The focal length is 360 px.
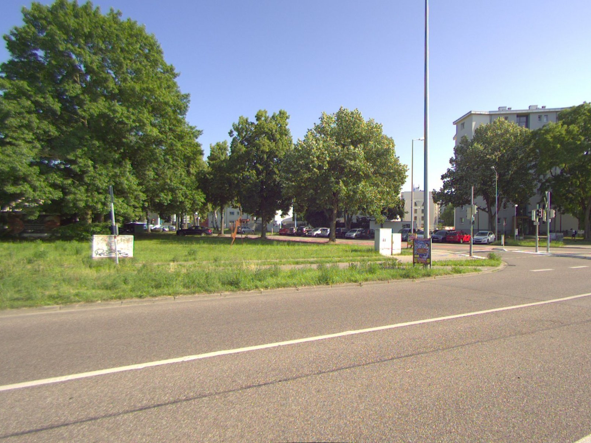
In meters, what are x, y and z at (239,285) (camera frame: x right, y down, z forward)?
(-1.34, 1.48, 8.89)

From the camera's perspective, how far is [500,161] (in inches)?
1948

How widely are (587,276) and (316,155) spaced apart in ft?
69.2

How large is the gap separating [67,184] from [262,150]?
722 inches

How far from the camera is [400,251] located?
23.3 metres

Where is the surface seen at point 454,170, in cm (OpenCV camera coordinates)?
(2525, -783, 5609)

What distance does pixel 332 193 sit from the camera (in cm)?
3408

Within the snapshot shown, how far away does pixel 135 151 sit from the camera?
38.1 metres

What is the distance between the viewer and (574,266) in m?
14.3

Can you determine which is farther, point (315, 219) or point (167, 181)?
point (315, 219)

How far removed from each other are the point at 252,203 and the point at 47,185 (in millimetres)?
17101

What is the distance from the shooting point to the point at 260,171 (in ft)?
126

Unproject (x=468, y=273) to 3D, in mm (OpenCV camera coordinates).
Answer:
(5897, 1715, 12051)

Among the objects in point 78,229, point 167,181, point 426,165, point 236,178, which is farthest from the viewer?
point 236,178

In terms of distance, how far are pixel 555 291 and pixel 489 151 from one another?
5010 cm

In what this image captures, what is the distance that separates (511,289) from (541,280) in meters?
2.33

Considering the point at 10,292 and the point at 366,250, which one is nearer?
the point at 10,292

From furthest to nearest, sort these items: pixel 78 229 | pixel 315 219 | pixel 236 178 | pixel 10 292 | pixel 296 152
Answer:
1. pixel 315 219
2. pixel 236 178
3. pixel 78 229
4. pixel 296 152
5. pixel 10 292

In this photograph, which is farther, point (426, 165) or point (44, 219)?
point (44, 219)

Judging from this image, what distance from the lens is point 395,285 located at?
9771 millimetres

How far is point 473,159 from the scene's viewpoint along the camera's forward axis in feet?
177

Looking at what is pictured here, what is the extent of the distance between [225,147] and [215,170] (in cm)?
836

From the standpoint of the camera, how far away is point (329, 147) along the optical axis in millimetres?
28746
